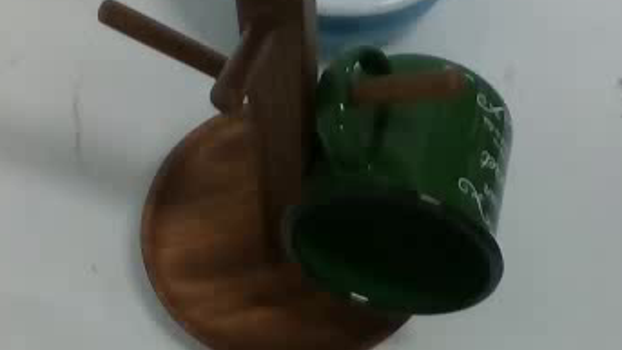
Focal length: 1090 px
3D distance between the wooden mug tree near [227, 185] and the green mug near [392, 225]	0.10 m
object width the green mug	0.08 m
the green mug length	0.11 m
